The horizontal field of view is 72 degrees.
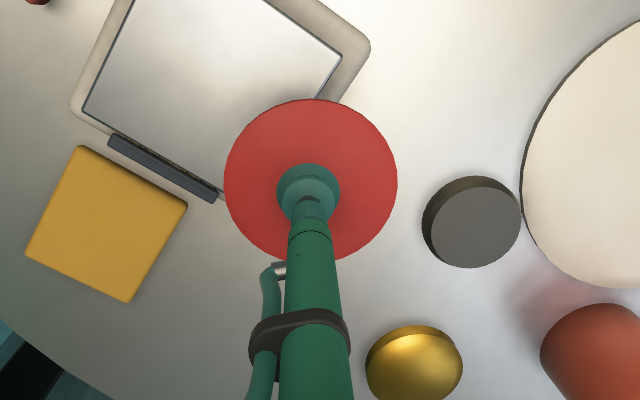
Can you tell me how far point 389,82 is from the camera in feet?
1.163

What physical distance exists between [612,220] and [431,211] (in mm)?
165

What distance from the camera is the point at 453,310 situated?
0.444 m

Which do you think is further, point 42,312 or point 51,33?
point 42,312

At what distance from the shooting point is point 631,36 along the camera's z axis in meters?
0.341

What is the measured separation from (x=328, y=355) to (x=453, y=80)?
0.994ft

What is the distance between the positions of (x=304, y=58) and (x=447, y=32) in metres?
0.126

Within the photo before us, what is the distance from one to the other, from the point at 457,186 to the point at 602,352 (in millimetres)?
207

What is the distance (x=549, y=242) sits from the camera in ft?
1.335

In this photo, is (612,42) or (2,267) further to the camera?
(2,267)

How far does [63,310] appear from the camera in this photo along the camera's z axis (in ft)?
1.385

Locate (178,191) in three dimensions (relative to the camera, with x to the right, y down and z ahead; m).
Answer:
(-0.122, -0.007, 0.382)

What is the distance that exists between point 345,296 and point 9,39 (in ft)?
1.147

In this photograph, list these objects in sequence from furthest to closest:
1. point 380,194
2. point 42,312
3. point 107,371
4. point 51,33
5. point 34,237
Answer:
1. point 107,371
2. point 42,312
3. point 34,237
4. point 51,33
5. point 380,194

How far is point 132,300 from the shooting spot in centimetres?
42.2

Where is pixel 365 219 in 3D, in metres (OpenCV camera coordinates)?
(0.024, 0.010, 0.233)

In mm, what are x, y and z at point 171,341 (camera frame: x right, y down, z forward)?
(-149, 142, 442)

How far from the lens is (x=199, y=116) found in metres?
0.303

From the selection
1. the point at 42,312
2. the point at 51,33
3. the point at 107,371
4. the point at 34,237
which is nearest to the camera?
the point at 51,33

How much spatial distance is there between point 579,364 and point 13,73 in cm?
54.5

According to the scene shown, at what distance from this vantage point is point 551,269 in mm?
430

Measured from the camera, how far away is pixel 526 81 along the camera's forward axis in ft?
1.179

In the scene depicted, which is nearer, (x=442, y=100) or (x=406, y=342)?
(x=442, y=100)
